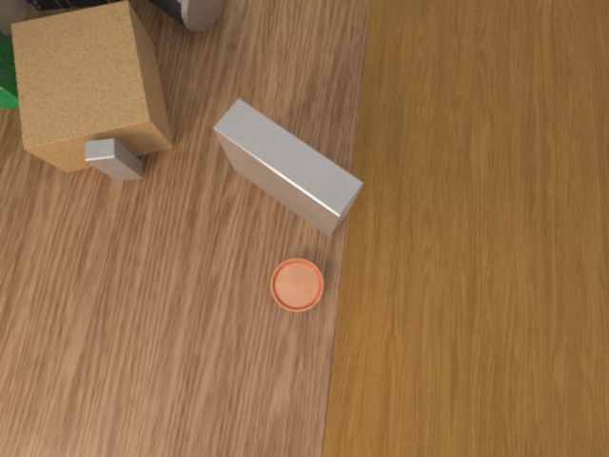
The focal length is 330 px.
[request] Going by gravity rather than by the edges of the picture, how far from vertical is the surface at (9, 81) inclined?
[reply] approx. 0 deg
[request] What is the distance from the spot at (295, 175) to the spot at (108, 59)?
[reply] approx. 9.8 in
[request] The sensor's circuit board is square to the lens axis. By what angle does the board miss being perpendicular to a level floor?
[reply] approx. 78 deg
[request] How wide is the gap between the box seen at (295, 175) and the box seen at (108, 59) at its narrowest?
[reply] approx. 3.2 in
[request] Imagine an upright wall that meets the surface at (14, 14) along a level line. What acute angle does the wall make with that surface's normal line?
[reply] approx. 84 deg
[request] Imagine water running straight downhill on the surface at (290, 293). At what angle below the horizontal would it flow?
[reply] approx. 0 deg
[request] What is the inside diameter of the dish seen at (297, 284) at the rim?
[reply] approx. 2.1 in
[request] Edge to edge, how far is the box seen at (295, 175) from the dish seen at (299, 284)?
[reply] approx. 1.4 in
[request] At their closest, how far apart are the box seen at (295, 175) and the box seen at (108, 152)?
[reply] approx. 4.3 in
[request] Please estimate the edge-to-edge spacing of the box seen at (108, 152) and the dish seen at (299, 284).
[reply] approx. 7.6 in
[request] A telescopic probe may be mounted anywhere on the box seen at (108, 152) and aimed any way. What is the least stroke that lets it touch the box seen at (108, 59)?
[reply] approx. 0.2 in
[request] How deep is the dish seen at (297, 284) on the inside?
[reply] approx. 0.3 in
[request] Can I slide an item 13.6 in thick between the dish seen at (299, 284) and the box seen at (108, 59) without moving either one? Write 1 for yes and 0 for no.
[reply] 0
